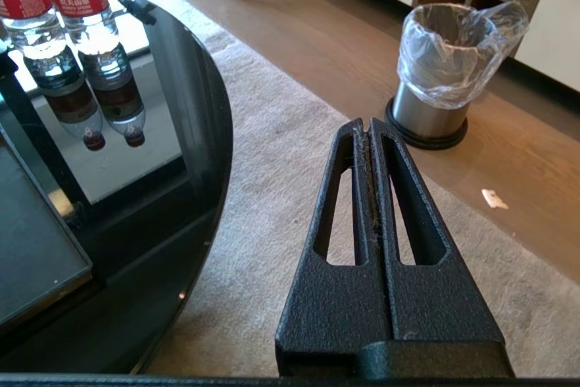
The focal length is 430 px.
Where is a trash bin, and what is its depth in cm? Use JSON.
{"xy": [456, 33], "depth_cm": 106.0}
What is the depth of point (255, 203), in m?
0.98
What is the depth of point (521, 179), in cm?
109.1
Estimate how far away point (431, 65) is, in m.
0.95
